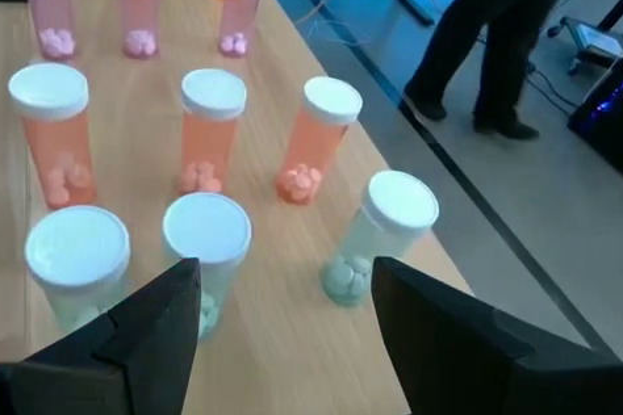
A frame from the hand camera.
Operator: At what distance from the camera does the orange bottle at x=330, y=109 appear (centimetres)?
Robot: 18.1
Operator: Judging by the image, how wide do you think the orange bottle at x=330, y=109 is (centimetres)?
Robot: 2.2
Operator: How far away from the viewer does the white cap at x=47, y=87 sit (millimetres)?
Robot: 152
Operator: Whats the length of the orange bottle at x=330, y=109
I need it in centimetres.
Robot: 6.5
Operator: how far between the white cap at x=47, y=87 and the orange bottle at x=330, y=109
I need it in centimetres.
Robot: 11.1
